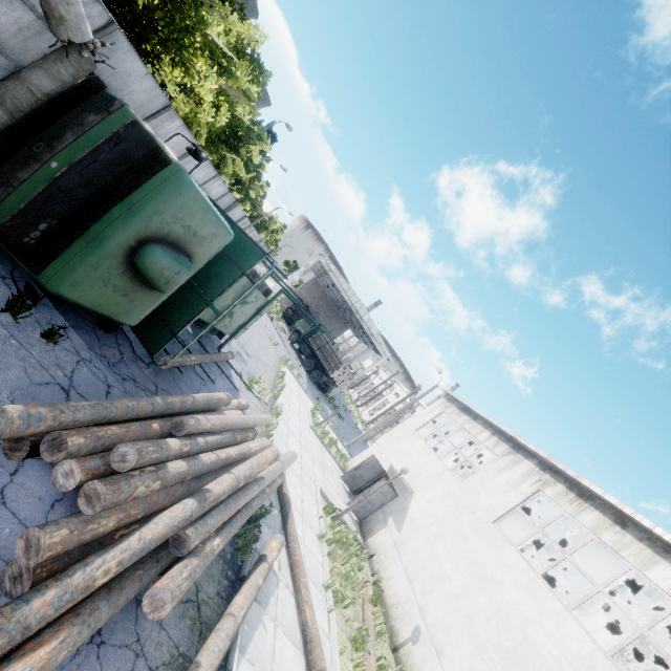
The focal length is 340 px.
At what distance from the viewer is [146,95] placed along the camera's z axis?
820cm

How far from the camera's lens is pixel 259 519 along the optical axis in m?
7.55

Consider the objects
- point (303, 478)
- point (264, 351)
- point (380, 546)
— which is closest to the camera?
point (303, 478)

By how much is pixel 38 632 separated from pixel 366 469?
16.4 metres

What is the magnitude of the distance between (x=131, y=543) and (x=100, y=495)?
68 cm

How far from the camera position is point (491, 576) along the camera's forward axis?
34.3ft

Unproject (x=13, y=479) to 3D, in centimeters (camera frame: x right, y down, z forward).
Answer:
(-354, 158, 368)

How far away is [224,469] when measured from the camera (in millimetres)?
6508

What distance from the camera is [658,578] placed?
8.21 m

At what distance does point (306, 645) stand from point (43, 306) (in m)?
7.82

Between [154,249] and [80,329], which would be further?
[80,329]

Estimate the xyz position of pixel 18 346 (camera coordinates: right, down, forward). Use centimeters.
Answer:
(-453, 16, 479)

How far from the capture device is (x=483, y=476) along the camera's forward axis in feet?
45.9

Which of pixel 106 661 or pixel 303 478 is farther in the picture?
pixel 303 478

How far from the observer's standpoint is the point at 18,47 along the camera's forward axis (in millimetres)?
5652

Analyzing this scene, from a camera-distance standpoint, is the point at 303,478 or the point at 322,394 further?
the point at 322,394

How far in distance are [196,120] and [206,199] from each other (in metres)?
8.97

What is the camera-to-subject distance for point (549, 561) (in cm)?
2370

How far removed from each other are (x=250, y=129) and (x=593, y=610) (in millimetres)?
35466

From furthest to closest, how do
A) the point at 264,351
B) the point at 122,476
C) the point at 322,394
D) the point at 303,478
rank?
the point at 322,394 → the point at 264,351 → the point at 303,478 → the point at 122,476

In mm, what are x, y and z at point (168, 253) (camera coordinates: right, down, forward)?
(-2837, -1396, 5691)

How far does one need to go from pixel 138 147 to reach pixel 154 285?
7.44 ft

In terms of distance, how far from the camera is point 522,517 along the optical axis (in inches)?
904
